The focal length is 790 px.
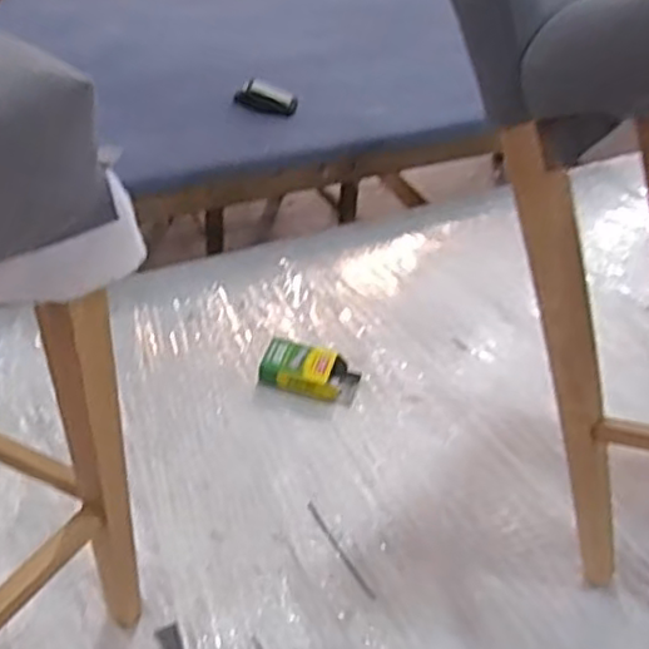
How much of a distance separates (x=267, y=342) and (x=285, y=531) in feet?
1.19

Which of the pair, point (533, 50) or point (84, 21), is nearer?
point (533, 50)

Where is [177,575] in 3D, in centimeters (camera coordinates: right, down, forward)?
(-18.7, 31.8, 98.2)

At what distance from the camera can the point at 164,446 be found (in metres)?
1.14

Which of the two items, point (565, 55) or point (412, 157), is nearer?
point (565, 55)

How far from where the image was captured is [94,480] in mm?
751

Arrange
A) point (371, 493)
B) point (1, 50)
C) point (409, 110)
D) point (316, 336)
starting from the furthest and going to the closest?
point (409, 110), point (316, 336), point (371, 493), point (1, 50)

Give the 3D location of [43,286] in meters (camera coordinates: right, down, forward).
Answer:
(-0.198, -0.026, 0.557)

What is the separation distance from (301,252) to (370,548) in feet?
2.14

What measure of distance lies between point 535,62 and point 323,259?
0.74 metres

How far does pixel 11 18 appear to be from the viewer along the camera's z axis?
1800 mm

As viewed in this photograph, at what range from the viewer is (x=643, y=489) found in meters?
1.15

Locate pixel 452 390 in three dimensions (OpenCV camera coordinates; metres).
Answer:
(0.206, 0.107, 1.273)

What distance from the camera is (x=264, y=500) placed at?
1.10m

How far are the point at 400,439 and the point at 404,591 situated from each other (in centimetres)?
25.9

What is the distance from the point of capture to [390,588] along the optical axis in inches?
39.47

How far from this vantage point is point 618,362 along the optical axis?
141.7cm

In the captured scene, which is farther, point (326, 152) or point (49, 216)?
point (326, 152)

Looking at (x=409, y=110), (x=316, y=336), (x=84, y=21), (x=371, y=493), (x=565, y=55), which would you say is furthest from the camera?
(x=84, y=21)

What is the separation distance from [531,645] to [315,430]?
43.3 cm

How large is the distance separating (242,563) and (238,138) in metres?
0.88

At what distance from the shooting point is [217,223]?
2.17m

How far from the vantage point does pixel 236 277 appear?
144.1cm
